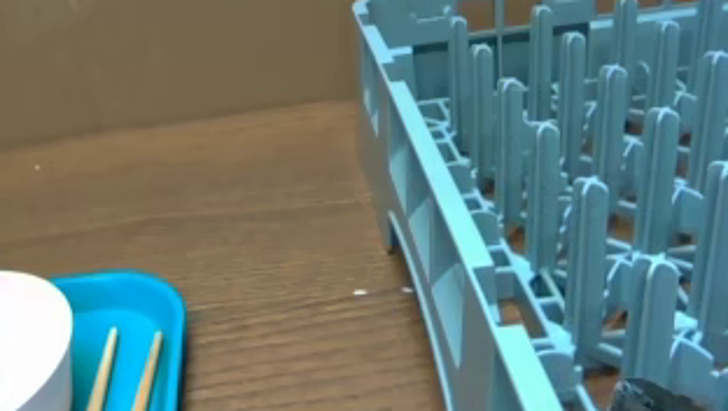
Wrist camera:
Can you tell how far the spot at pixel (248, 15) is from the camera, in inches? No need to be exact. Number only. 23
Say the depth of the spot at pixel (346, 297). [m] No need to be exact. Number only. 0.41
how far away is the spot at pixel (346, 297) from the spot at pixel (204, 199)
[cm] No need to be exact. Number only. 15
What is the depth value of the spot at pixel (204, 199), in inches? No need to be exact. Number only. 20
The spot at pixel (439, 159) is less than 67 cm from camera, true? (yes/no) yes
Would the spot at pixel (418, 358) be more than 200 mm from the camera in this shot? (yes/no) yes
